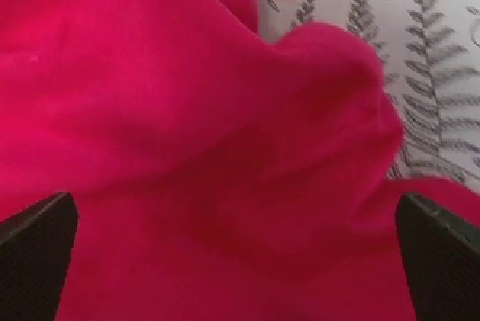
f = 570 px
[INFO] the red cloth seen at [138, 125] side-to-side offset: 2.9 centimetres left
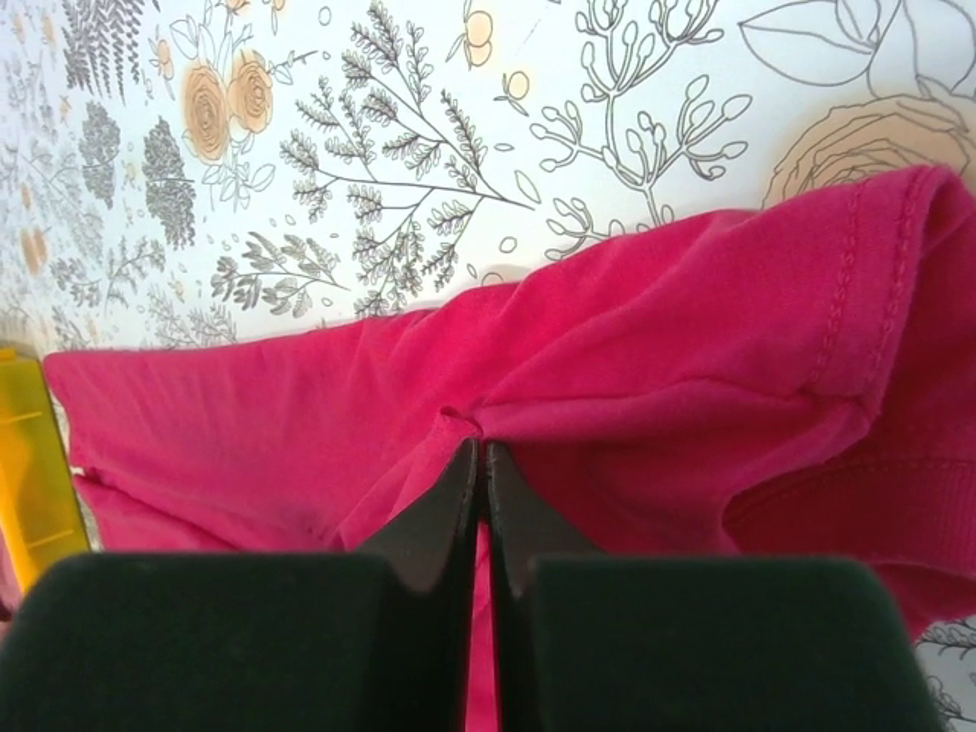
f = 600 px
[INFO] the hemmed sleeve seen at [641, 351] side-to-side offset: 3.5 centimetres right
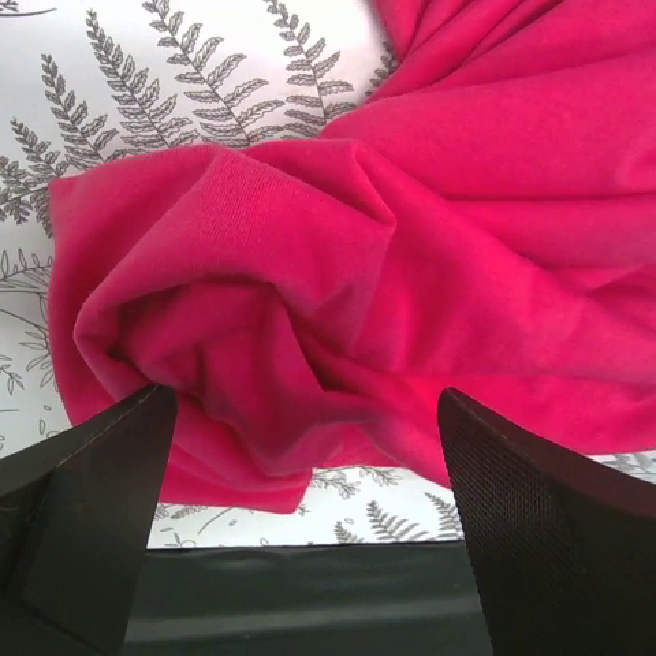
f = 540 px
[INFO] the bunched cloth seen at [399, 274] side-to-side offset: 2.8 centimetres right
